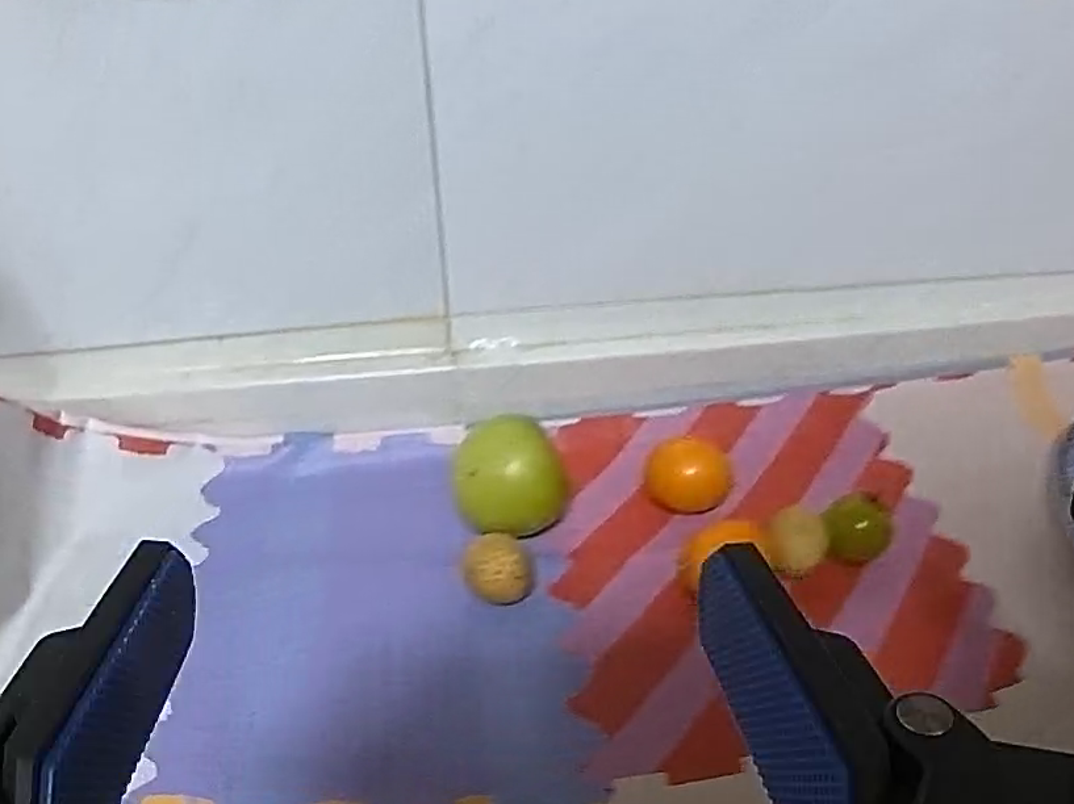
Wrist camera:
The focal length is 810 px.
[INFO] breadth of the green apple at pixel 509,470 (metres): 0.043
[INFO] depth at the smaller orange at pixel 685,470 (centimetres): 31.6
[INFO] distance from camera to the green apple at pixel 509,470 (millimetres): 305
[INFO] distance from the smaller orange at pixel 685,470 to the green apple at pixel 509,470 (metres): 0.074
